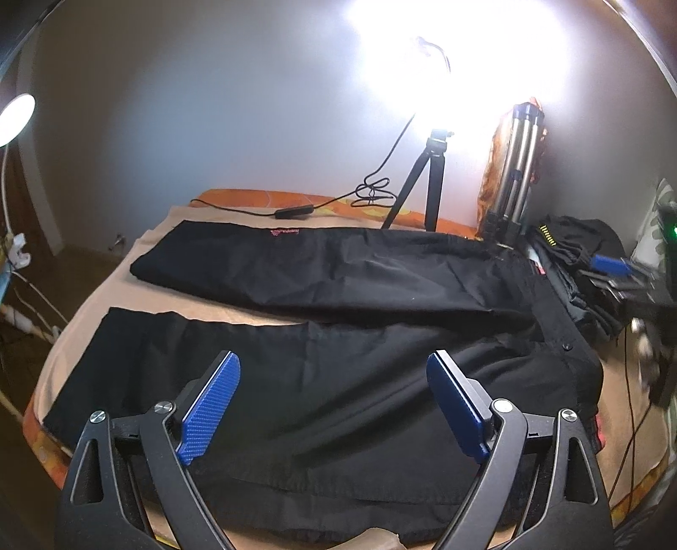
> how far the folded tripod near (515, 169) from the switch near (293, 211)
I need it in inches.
Roughly 15.6 inches.
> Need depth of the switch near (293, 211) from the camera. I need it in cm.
Roughly 41.8 centimetres.
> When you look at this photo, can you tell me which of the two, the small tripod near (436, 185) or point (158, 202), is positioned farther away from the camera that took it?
Point (158, 202).
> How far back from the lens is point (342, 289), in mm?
Roughly 289 millimetres.
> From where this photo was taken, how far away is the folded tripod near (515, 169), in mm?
Roughly 342 millimetres.
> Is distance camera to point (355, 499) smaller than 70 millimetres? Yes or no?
No.
